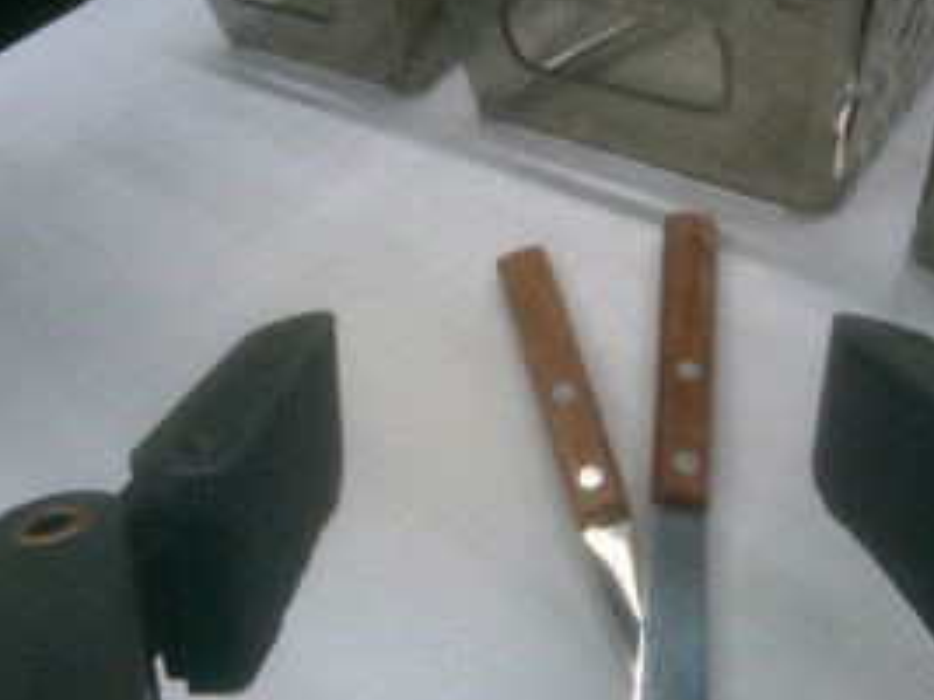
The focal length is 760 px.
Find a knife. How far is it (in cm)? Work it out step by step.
Position in the image: (673, 631)
Edges: (650, 470), (706, 471)
Span in the image = √((706 - 650)² + (471 - 470)²) = 56 px
Physical span ≈ 1.3 cm
Distance = focal length × physical span / span in the image = 760 × 1.3 / 56 = 17.6 cm
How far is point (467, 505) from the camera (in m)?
0.200
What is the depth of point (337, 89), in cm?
35.3
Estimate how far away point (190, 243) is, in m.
0.301
